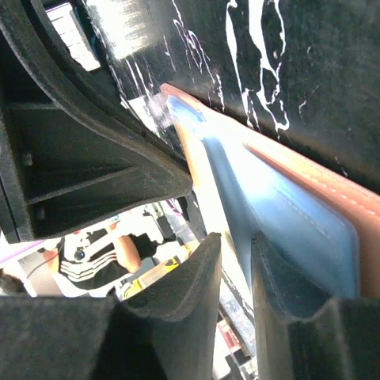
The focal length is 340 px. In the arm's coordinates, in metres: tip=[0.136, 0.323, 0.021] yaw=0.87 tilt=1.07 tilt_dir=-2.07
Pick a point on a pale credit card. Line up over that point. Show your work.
Pale credit card: pixel (207, 178)
Where the gripper would land: (238, 235)
Offset right in the image ≈ -0.027 m
Offset up in the image ≈ 0.011 m
Image right, in the arm's axes = (cos(yaw), sin(yaw)) = (cos(0.87), sin(0.87)) = (0.645, 0.764)
Image up, in the arm's axes = (-sin(yaw), cos(yaw)) = (-0.764, 0.645)
Move = offset right × image right + offset up × image up = -0.027 × (0.645, 0.764) + 0.011 × (-0.764, 0.645) = (-0.026, -0.014) m
Target = tip + move = (0.136, 0.323) + (-0.026, -0.014) = (0.110, 0.309) m
Length of the move = √((-0.026)² + (-0.014)²) = 0.030 m
Lined up before the move (within 0.02 m)? 0.030 ≥ 0.02, so no
